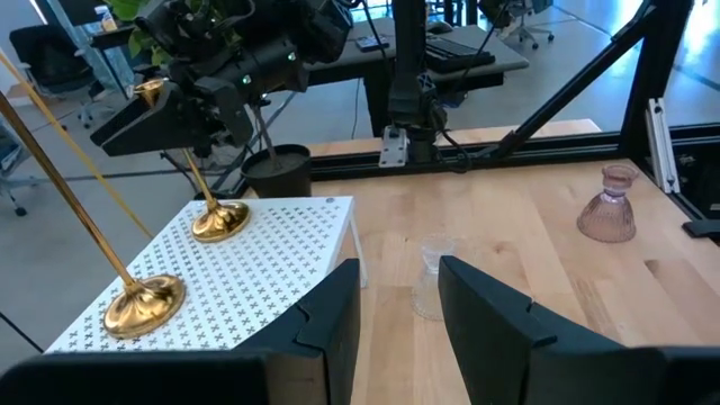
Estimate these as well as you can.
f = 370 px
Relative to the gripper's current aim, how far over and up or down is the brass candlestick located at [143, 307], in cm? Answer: Left: 19.4 centimeters and down: 12.7 centimeters
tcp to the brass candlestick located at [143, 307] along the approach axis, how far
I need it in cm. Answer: 15.7 centimeters
